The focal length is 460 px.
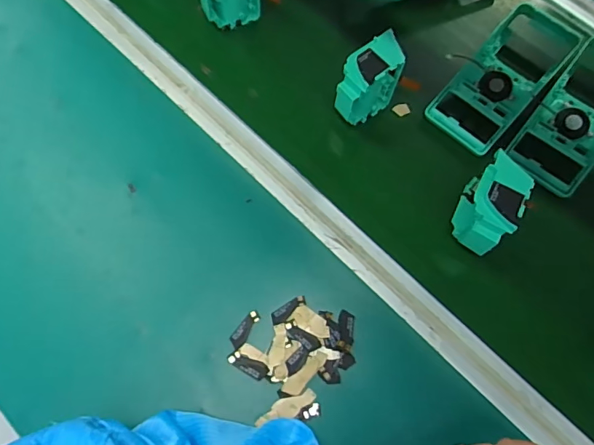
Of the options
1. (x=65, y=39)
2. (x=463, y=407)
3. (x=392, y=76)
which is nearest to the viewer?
(x=463, y=407)

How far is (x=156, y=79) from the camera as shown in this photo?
0.503 meters

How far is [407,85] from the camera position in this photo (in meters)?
0.500

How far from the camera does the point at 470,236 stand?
0.420 metres

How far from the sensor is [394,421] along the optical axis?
0.404 m

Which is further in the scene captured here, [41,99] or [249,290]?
[41,99]

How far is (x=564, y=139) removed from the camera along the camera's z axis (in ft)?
1.575

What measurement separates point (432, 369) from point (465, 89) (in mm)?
291

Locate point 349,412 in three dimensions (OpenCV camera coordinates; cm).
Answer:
(4.5, 16.4, 39.9)

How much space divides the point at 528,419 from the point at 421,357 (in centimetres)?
10.5

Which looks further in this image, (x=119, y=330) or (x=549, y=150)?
(x=549, y=150)

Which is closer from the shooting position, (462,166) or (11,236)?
(11,236)

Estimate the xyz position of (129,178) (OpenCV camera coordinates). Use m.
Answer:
(-0.167, -0.044, 0.462)

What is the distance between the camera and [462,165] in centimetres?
49.4

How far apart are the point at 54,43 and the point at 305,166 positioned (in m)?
0.306

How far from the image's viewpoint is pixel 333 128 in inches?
19.72

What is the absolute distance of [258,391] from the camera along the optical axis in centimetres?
40.0

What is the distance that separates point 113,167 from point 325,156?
0.219 metres

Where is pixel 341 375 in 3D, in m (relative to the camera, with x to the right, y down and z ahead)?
(0.039, 0.135, 0.407)

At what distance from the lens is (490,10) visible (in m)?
0.583

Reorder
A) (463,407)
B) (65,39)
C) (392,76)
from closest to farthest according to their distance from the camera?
(463,407), (392,76), (65,39)

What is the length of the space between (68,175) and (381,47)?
0.330 m

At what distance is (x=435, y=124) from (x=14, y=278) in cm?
44.1
